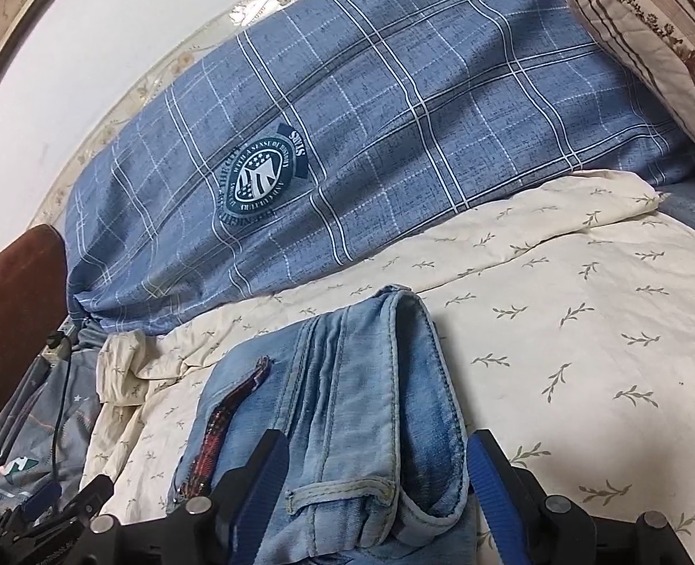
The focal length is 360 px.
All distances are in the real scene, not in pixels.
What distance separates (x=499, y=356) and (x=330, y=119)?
14.75 inches

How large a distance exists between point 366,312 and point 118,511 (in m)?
0.373

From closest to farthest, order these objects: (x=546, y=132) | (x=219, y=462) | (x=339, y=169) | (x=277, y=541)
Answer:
(x=277, y=541)
(x=219, y=462)
(x=546, y=132)
(x=339, y=169)

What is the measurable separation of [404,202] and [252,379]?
0.948 ft

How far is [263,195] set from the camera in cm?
46.4

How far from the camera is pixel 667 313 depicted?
0.165 meters

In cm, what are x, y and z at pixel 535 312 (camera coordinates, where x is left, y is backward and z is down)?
(-13.5, -23.0, 1.8)

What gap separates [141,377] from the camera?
476 mm

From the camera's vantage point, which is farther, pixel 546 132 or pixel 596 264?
pixel 546 132

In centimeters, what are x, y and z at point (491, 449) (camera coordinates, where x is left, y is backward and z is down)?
(-4.4, -9.2, 5.0)

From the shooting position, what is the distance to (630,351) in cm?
16.0

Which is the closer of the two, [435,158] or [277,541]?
[277,541]

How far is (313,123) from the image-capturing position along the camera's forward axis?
45.7 cm

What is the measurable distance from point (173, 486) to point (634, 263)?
383mm

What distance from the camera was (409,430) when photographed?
0.187 meters

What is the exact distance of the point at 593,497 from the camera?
11.4cm

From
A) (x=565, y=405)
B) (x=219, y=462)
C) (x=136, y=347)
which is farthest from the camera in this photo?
(x=136, y=347)

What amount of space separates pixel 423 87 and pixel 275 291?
0.339m

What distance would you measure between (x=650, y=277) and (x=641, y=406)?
12.2cm

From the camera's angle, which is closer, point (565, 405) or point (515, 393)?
point (565, 405)

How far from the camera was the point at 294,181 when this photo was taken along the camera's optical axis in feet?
1.512

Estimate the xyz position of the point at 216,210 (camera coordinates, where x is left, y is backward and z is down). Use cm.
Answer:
(19.4, -49.8, -11.1)

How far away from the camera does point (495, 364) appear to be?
0.219 m
